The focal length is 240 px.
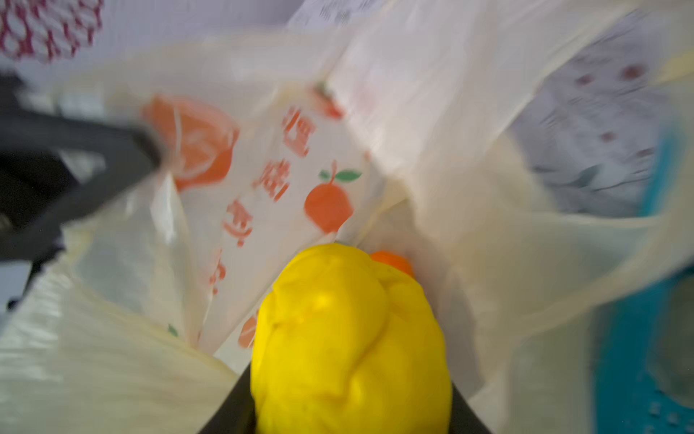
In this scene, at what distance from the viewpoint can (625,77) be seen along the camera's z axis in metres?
0.23

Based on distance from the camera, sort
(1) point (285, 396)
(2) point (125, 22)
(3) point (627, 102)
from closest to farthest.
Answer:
(1) point (285, 396), (3) point (627, 102), (2) point (125, 22)

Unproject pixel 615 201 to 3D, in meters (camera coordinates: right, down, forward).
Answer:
(0.228, -0.007, 0.204)

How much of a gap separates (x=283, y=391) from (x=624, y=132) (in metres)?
0.32

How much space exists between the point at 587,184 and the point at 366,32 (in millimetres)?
240

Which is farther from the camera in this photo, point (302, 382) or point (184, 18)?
point (184, 18)

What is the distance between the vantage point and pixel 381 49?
0.333 ft

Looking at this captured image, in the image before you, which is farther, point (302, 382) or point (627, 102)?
point (627, 102)

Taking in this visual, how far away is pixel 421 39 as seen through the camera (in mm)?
98

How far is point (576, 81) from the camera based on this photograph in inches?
9.47

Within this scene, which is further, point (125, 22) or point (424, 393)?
point (125, 22)

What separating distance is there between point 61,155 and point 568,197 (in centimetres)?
32.4

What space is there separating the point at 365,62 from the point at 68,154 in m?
0.11

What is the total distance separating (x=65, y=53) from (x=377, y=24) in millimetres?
563

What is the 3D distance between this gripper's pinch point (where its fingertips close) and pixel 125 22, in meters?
0.59

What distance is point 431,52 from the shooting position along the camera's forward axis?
0.326 ft

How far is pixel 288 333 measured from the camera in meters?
0.06

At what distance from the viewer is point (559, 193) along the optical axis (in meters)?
0.22

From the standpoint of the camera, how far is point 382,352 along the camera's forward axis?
5.7cm

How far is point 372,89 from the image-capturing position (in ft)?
0.35

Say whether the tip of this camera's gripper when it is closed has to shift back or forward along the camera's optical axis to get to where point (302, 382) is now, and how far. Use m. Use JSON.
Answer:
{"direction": "back", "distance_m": 0.039}

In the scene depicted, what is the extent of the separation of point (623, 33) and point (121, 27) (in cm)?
67.7

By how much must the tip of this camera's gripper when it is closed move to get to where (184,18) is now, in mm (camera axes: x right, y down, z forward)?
(-293, -379, 347)

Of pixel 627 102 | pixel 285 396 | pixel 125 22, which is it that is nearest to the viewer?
pixel 285 396

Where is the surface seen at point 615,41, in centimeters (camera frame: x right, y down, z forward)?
(26.5, -15.5, 23.7)

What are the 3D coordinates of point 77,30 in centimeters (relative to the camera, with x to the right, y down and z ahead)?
(-41.9, -26.3, 37.8)

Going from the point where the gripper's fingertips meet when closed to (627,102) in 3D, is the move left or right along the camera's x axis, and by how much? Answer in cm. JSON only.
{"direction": "right", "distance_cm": 25.7}
